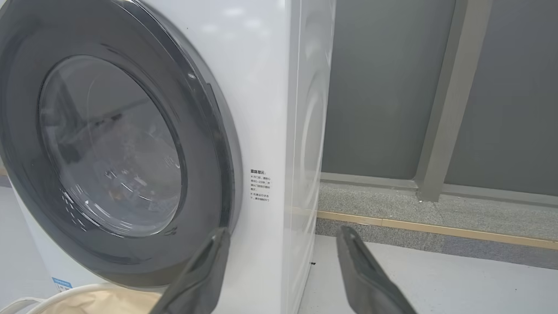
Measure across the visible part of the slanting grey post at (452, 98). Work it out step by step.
Real size ≈ 12.1 cm
Edges: (435, 95), (467, 102)
Size in the image = √((467 − 435)² + (102 − 95)²) = 33 px
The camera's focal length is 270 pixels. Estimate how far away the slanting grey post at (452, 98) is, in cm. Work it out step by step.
Depth = focal length × real size / size in the image = 270 × 12.1 / 33 = 99.0 cm
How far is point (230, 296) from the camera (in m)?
0.503
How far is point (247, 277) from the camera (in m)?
0.475
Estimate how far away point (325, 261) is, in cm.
96.7
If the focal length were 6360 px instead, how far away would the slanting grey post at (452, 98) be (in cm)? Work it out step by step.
Depth = focal length × real size / size in the image = 6360 × 12.1 / 33 = 2332.0 cm
